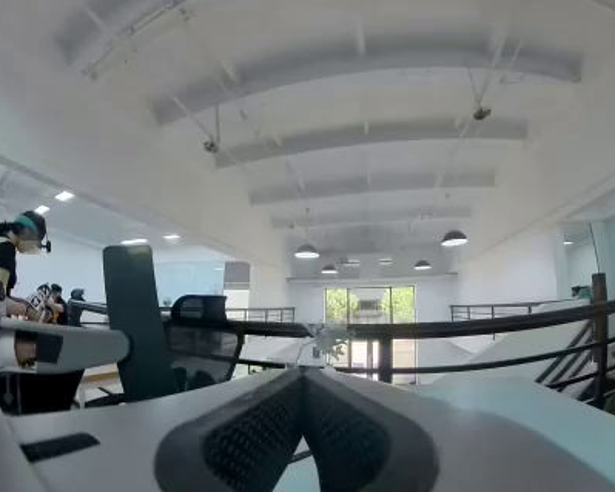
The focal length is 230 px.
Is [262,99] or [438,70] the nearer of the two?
[438,70]

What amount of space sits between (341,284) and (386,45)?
19.812 ft

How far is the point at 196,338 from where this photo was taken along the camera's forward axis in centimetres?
110.1

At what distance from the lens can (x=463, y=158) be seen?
12.116 ft

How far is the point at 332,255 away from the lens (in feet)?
23.311

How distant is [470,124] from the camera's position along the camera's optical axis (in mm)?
2946

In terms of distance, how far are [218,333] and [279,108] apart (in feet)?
10.201

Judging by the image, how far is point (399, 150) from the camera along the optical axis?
3.789 metres

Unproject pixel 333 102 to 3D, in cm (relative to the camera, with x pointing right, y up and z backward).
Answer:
(36.1, 200.4, -295.9)

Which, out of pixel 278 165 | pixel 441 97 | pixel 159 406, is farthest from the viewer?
pixel 278 165

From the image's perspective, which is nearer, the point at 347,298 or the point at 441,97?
the point at 441,97

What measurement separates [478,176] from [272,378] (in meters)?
5.584

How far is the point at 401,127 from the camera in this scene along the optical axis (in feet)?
11.068

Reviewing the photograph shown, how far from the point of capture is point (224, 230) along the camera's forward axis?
5.233 meters

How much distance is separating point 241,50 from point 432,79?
2286 mm

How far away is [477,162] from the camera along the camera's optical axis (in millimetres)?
3750

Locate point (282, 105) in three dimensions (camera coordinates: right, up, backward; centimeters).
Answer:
(-34.8, 197.7, -300.0)

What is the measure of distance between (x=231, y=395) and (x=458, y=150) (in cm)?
472.1

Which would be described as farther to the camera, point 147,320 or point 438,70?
point 438,70

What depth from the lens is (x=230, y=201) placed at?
5.173 meters

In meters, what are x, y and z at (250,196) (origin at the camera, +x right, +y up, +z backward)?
(-1.371, 1.192, -5.462)

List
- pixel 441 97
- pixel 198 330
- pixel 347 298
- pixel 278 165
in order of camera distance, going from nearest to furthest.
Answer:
pixel 198 330
pixel 441 97
pixel 278 165
pixel 347 298

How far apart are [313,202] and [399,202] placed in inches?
80.51
